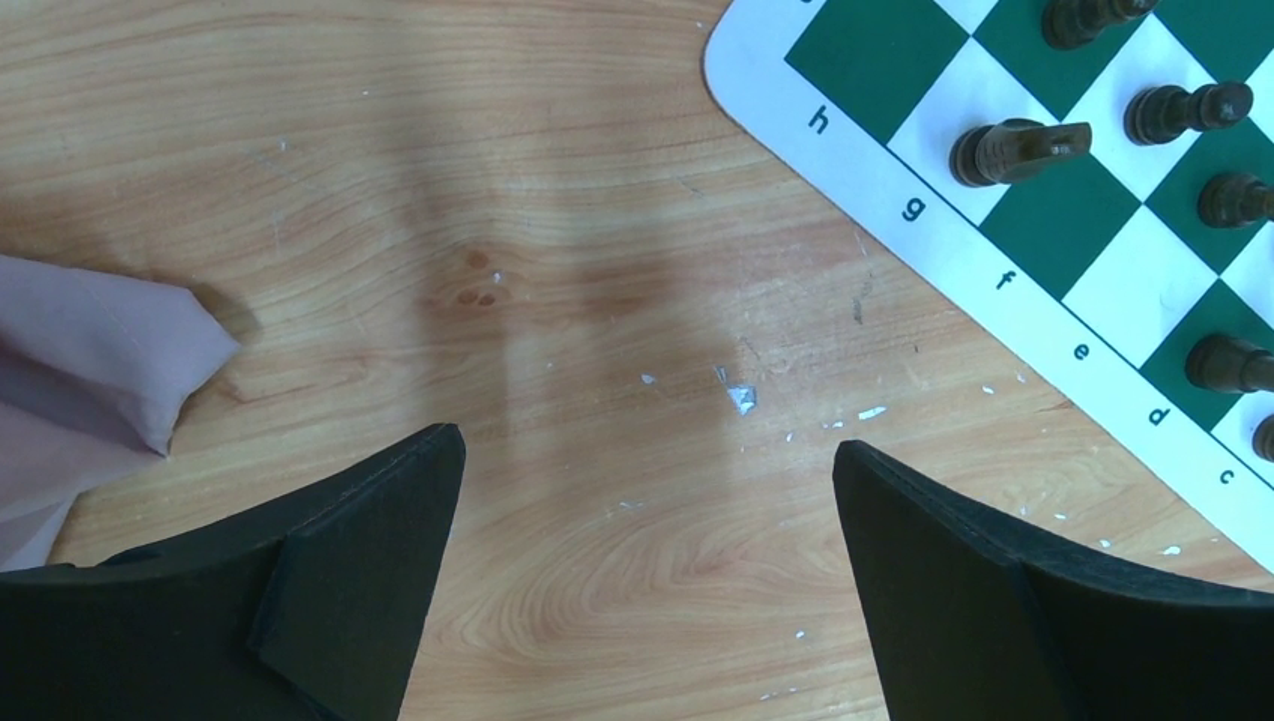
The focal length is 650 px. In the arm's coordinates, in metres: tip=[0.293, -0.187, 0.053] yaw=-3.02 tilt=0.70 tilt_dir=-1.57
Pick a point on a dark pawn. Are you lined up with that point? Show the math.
Dark pawn: at (1169, 111)
Spot straight below the gripper: (632, 402)
Offset right in the image: about 0.145 m
Offset up in the image: about 0.084 m
Image right, in the arm's axes = (cos(yaw), sin(yaw)) = (cos(-3.02), sin(-3.02)) = (-0.993, -0.121)
Image up, in the arm's axes = (-sin(yaw), cos(yaw)) = (0.121, -0.993)
Move = offset right * image right + offset up * image up = 0.145 * (-0.993, -0.121) + 0.084 * (0.121, -0.993) = (-0.134, -0.101) m
New position = tip + move = (0.293, -0.187) + (-0.134, -0.101) = (0.159, -0.288) m
Distance to move = sqrt((-0.134)^2 + (-0.101)^2) = 0.168 m
Lined up (within 0.02 m)? 0.168 >= 0.02, so no
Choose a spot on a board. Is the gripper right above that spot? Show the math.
Board: at (1076, 256)
Spot straight below the gripper: (632, 402)
Offset right in the image: about 0.133 m
Offset up in the image: about 0.044 m
Image right, in the arm's axes = (cos(yaw), sin(yaw)) = (cos(-3.02), sin(-3.02)) = (-0.993, -0.121)
Image up, in the arm's axes = (-sin(yaw), cos(yaw)) = (0.121, -0.993)
Move = offset right * image right + offset up * image up = 0.133 * (-0.993, -0.121) + 0.044 * (0.121, -0.993) = (-0.127, -0.060) m
New position = tip + move = (0.293, -0.187) + (-0.127, -0.060) = (0.166, -0.247) m
Distance to move = sqrt((-0.127)^2 + (-0.060)^2) = 0.140 m
Lined up (within 0.02 m)? 0.140 >= 0.02, so no
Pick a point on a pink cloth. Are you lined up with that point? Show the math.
Pink cloth: at (113, 341)
Spot straight below the gripper: (632, 402)
Offset right in the image: about -0.130 m
Offset up in the image: about 0.020 m
Image right, in the arm's axes = (cos(yaw), sin(yaw)) = (cos(-3.02), sin(-3.02)) = (-0.993, -0.121)
Image up, in the arm's axes = (-sin(yaw), cos(yaw)) = (0.121, -0.993)
Move = offset right * image right + offset up * image up = -0.130 * (-0.993, -0.121) + 0.020 * (0.121, -0.993) = (0.132, -0.004) m
New position = tip + move = (0.293, -0.187) + (0.132, -0.004) = (0.425, -0.191) m
Distance to move = sqrt(0.132^2 + (-0.004)^2) = 0.132 m
Lined up (within 0.02 m)? 0.132 >= 0.02, so no
